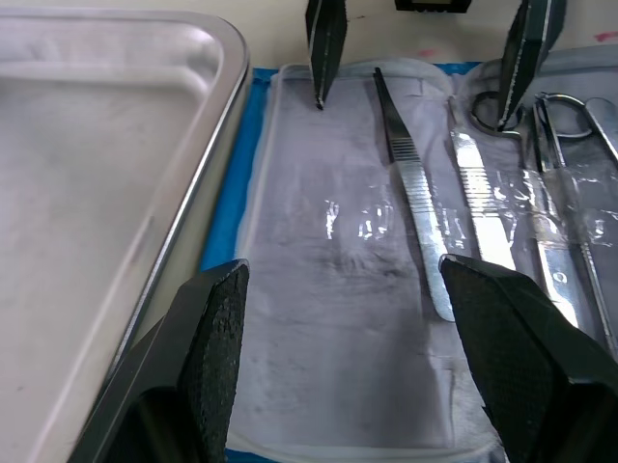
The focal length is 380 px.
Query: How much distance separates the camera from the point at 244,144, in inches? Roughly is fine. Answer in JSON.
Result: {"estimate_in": 6}
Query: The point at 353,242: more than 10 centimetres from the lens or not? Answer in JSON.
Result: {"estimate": true}
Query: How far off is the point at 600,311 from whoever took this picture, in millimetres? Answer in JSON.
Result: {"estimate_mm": 104}
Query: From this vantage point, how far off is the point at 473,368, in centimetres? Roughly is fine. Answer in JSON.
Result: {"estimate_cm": 8}
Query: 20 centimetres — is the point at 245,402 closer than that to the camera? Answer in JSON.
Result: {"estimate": true}
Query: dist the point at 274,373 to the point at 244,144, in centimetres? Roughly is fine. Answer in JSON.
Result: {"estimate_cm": 10}
